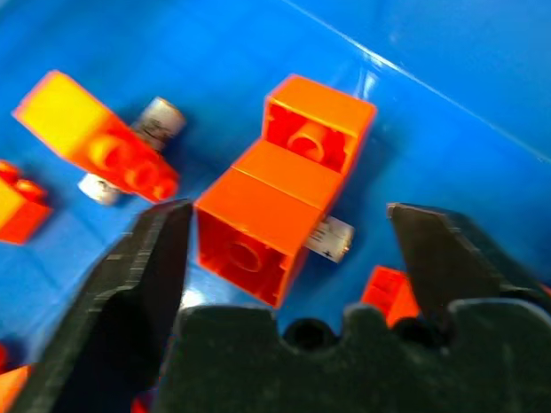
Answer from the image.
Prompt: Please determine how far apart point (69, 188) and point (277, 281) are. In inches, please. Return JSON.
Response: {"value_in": 3.7}

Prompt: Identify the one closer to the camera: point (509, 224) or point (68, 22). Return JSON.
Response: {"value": "point (509, 224)"}

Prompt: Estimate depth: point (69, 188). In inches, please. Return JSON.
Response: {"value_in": 5.5}

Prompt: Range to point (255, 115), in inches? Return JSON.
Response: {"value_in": 5.7}

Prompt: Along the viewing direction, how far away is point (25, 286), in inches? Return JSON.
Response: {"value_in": 5.1}

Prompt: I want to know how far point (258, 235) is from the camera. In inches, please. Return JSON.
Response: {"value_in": 3.6}

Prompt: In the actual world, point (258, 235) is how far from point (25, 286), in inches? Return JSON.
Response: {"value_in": 4.0}

